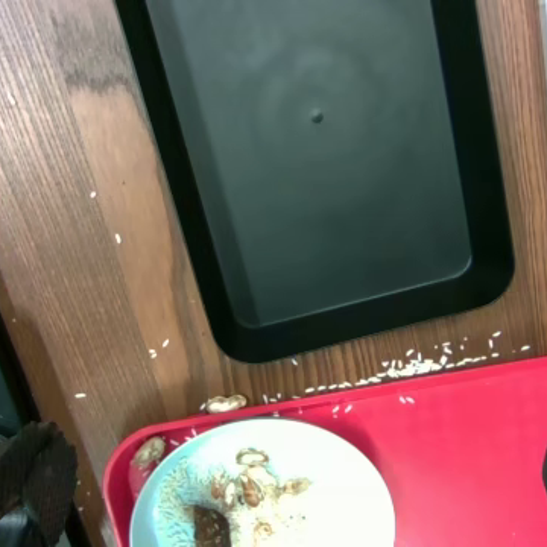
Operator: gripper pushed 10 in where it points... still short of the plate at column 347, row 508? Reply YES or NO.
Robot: NO
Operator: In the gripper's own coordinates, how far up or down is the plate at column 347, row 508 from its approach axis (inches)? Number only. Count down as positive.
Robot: 9.4
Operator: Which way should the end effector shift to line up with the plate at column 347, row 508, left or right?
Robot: right
